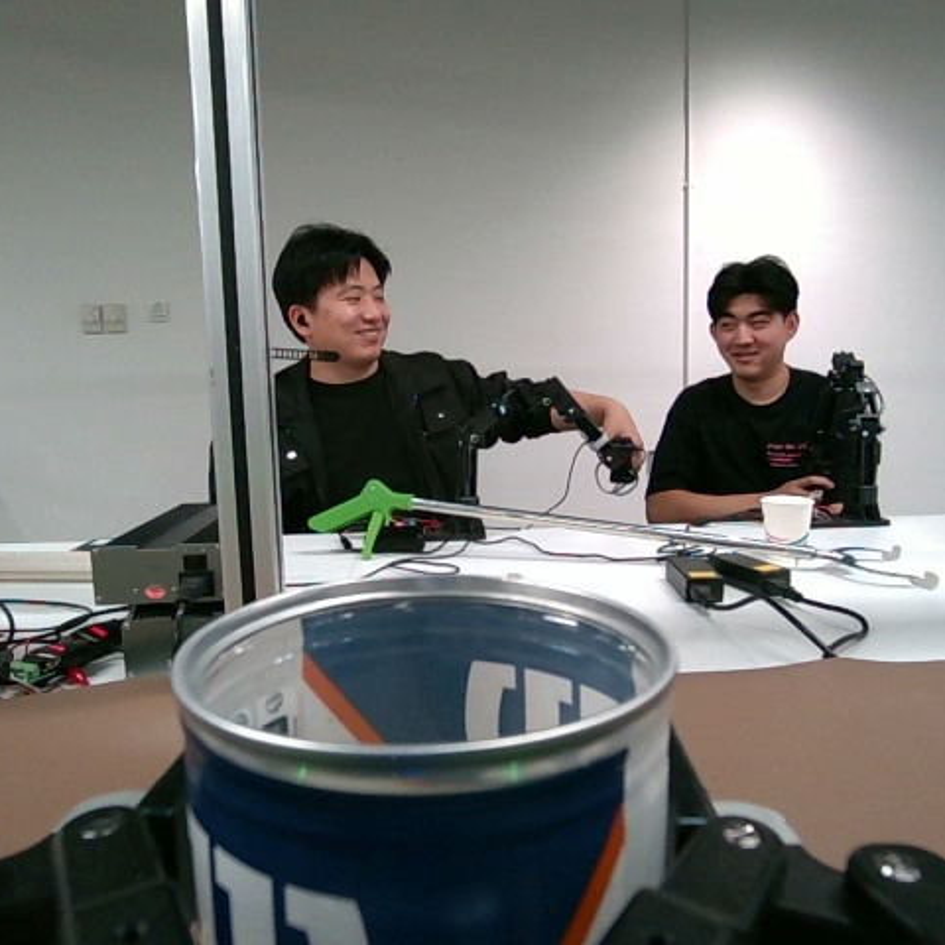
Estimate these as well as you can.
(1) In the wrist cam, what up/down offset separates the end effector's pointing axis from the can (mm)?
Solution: up by 33 millimetres
